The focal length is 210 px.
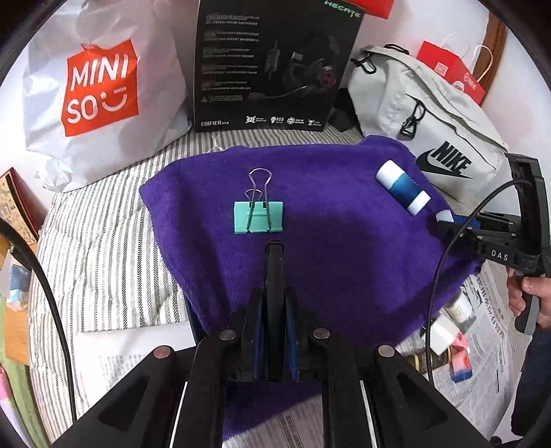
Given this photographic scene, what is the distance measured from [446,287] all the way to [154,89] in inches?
14.70

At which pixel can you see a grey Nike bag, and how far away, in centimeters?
(430, 114), 21.7 centimeters

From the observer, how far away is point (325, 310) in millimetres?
155

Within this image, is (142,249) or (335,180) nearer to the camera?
(142,249)

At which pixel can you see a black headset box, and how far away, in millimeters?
(272, 65), 203 millimeters

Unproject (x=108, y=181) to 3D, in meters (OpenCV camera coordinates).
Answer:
(-0.202, -0.072, 0.196)

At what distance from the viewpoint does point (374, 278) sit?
0.177 metres

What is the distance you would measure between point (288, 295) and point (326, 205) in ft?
0.432

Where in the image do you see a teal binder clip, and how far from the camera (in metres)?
(258, 217), 0.177 metres

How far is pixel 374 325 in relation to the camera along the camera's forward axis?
0.500ft

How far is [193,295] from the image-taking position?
11.6 cm

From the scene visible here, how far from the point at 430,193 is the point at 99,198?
436 mm

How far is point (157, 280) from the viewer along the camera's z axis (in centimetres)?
15.1

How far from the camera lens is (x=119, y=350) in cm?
11.2

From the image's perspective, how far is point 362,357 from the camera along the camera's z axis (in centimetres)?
6.5

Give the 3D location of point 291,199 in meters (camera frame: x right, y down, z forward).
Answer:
(0.019, -0.040, 0.210)

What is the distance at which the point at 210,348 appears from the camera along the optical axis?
0.217ft

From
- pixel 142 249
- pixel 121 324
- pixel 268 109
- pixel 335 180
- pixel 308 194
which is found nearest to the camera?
pixel 121 324

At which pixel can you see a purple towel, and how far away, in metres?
(310, 241), 0.187 metres

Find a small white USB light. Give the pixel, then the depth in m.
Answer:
(443, 216), 0.196 m

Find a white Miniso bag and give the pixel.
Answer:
[96,97]

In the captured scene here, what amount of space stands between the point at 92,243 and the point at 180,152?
0.508 ft

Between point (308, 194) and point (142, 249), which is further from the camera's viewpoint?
point (308, 194)
